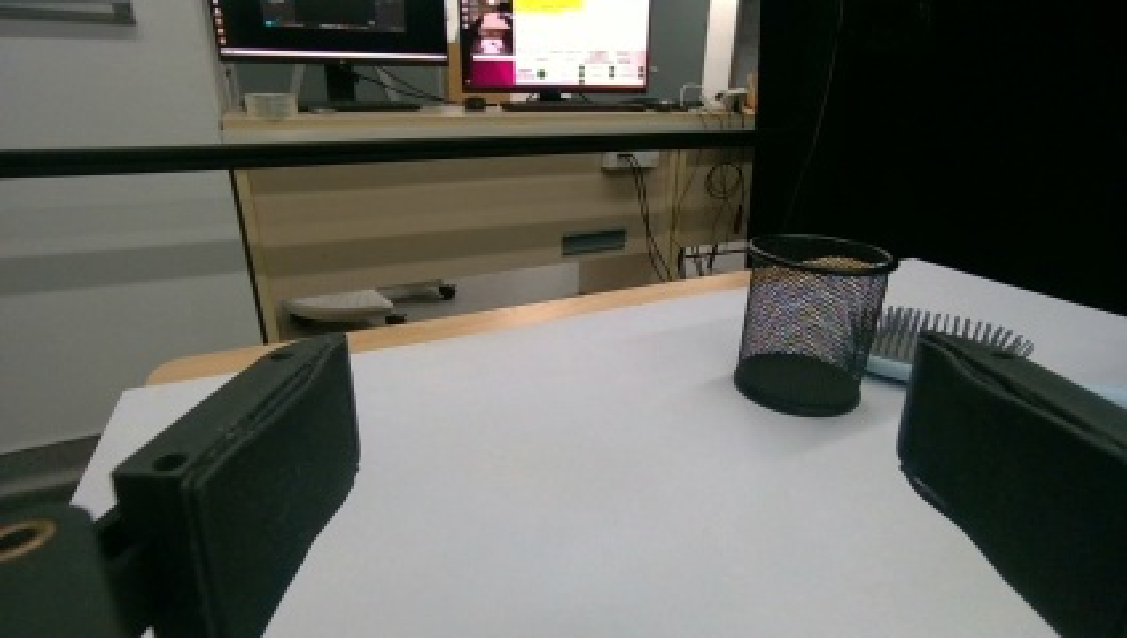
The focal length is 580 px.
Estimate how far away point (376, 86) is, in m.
1.85
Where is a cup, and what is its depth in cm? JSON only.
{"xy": [819, 275], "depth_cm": 33.0}
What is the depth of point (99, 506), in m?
0.28
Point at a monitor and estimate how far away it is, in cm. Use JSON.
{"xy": [546, 46], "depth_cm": 174.4}
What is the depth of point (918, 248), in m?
1.44
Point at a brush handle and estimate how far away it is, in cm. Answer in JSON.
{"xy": [889, 368], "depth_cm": 42.1}
